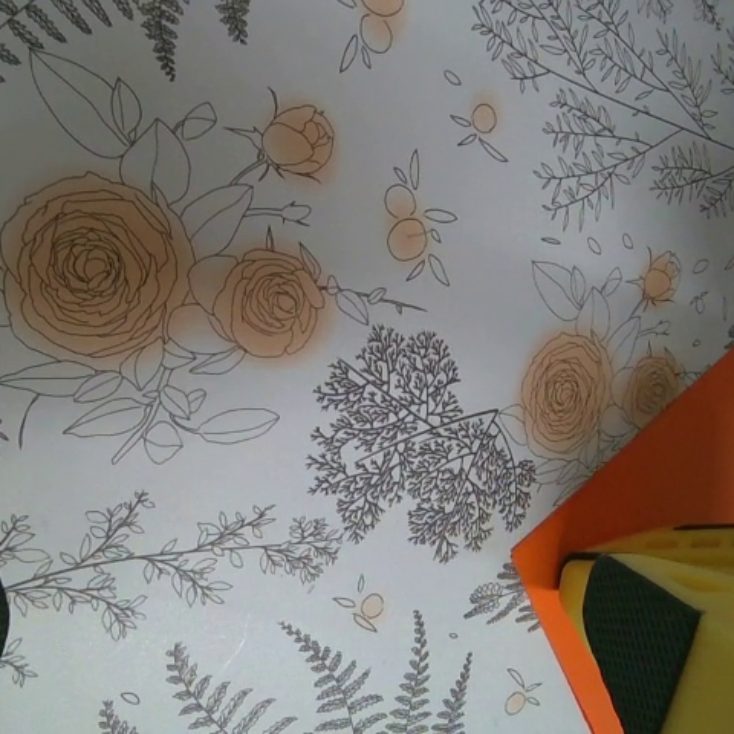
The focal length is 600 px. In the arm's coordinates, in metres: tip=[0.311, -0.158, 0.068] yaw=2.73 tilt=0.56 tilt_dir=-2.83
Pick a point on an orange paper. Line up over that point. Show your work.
Orange paper: pixel (693, 470)
Going straight down, the gripper lands at: (194, 494)
Gap right in the image: about 0.189 m
Gap up in the image: about -0.018 m, ignoring height (the point only appears above the landing spot because of the viewpoint)
Image right, in the arm's axes = (cos(yaw), sin(yaw)) = (cos(2.73), sin(2.73)) = (-0.916, 0.400)
Image up, in the arm's axes = (-sin(yaw), cos(yaw)) = (-0.400, -0.916)
Move = gap right * image right + gap up * image up = 0.189 * (-0.916, 0.400) + (-0.018) * (-0.400, -0.916) = (-0.166, 0.092) m
Target = tip + move = (0.311, -0.158) + (-0.166, 0.092) = (0.145, -0.066) m
Length of the move = sqrt((-0.166)^2 + 0.092^2) = 0.190 m
Lined up to begin with (within 0.02 m)? 0.190 >= 0.02, so no
